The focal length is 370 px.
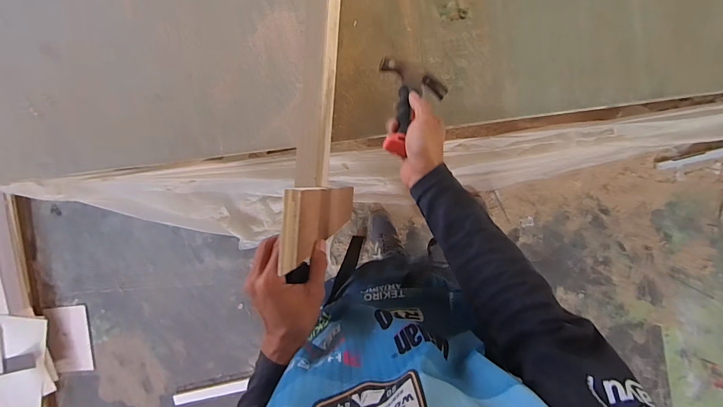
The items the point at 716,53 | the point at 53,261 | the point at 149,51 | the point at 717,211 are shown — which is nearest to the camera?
the point at 716,53

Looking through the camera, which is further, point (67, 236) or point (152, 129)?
point (67, 236)

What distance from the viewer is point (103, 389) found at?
1535 millimetres

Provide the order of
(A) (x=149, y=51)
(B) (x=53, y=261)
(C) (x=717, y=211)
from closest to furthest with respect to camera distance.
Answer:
(A) (x=149, y=51) → (C) (x=717, y=211) → (B) (x=53, y=261)

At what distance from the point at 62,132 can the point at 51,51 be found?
0.478ft

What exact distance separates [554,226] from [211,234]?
4.286 ft

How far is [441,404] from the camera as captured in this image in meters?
0.316

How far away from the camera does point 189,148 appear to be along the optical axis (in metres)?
0.659

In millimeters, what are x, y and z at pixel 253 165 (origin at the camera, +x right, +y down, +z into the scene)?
(-306, -109, 1057)

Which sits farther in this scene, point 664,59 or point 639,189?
point 639,189

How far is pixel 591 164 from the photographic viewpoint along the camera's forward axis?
1.273 metres

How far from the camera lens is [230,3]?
2.111 ft

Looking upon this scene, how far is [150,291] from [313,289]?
134.2 cm

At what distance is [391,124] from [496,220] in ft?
3.195

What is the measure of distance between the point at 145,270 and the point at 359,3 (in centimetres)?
136.5

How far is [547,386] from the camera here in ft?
1.128

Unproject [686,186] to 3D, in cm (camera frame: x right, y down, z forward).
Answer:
(110.0, -5.9, 126.4)

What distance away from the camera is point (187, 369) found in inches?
60.13

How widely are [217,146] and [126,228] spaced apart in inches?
45.09

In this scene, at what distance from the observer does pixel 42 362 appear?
151.8 centimetres

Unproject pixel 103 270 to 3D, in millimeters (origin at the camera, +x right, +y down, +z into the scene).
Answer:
(-1084, 282, 1571)

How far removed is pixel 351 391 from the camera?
1.192 feet

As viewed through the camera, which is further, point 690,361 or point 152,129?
point 690,361
